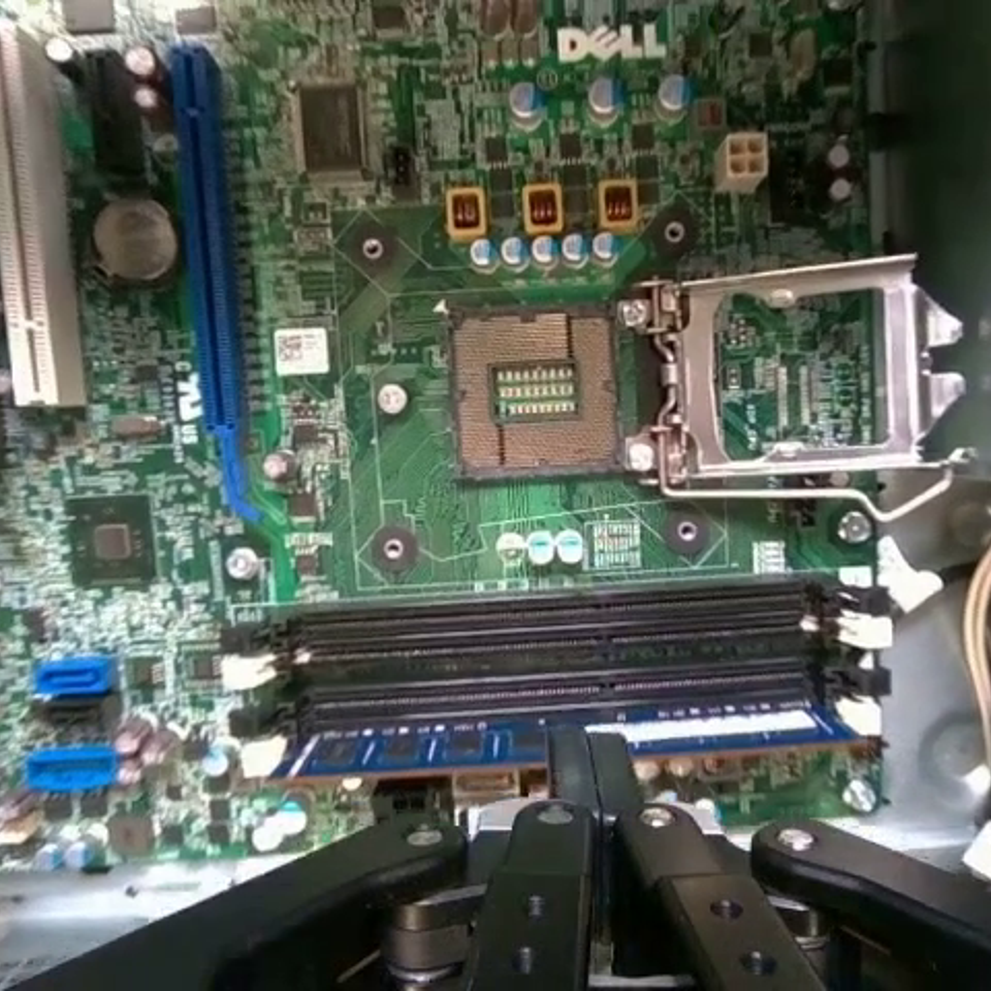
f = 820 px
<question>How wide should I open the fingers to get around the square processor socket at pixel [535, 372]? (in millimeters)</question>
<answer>Width-wise, the square processor socket at pixel [535, 372] comes in at 40 millimeters.</answer>
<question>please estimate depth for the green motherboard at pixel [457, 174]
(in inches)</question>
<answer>From where the picture was taken, the green motherboard at pixel [457, 174] is about 7.8 inches away.</answer>
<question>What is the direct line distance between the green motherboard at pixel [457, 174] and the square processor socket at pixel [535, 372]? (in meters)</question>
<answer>A straight line from the green motherboard at pixel [457, 174] to the square processor socket at pixel [535, 372] would be 0.052 meters long.</answer>
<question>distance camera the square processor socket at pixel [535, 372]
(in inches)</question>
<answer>The z-distance from the camera to the square processor socket at pixel [535, 372] is 8.0 inches.</answer>
